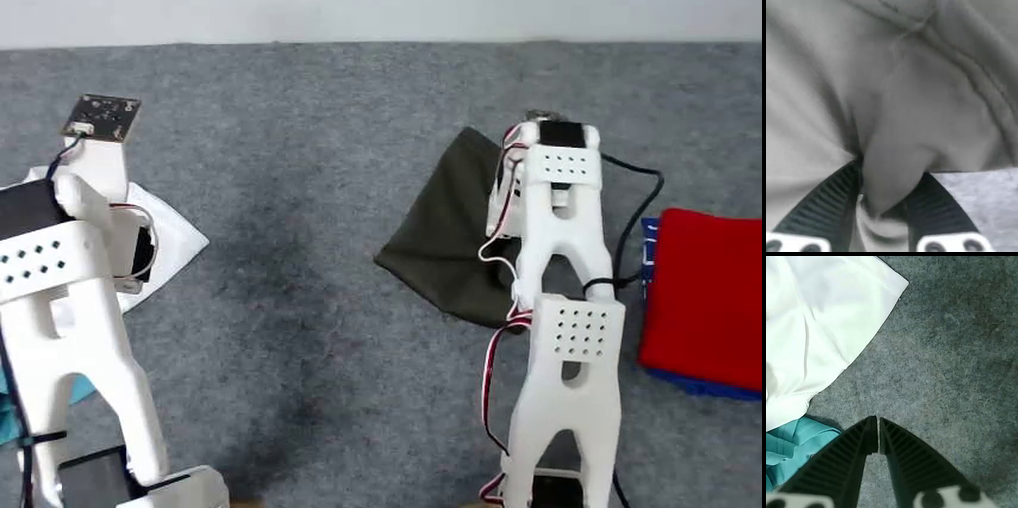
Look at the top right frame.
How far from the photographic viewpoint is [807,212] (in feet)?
0.284

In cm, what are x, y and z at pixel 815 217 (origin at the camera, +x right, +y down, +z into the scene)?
(-2.8, 3.3, 8.6)

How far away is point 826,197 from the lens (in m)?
0.096

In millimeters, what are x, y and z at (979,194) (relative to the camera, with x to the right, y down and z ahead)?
(49, 38, 134)

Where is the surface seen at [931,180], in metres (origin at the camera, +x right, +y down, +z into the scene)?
(0.018, 0.025, 0.110)

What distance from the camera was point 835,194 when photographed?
9.8 cm

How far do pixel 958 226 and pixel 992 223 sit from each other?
3.06 inches

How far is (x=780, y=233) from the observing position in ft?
0.251

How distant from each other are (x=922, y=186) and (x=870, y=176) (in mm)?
30

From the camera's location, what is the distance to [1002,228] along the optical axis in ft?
0.491

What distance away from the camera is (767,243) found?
0.070 metres

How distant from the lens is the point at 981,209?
0.140m

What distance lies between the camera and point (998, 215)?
5.63 inches

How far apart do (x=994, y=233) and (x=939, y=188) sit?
0.252 ft

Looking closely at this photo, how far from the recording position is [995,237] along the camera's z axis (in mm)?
155
